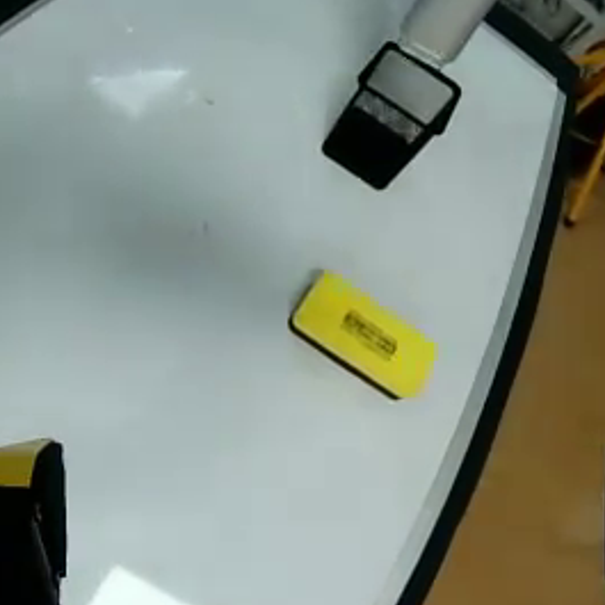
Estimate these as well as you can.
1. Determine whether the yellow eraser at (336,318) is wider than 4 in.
No
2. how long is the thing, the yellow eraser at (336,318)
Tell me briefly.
Roughly 4.3 in at its longest.
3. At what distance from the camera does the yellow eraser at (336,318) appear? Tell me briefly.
It's roughly 13.6 in from the lens.
